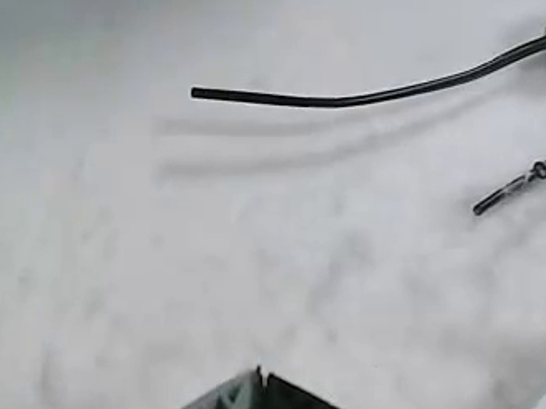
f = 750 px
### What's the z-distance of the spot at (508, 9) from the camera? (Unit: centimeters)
24 cm from the camera.

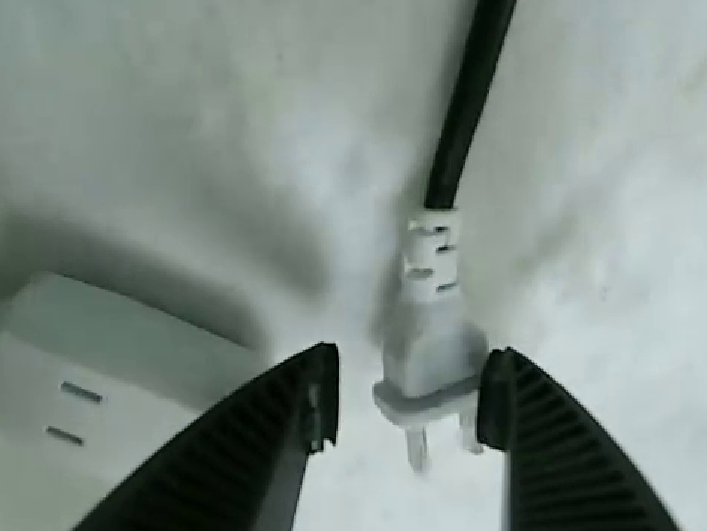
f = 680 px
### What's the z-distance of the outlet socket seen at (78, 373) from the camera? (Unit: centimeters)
13 cm from the camera.

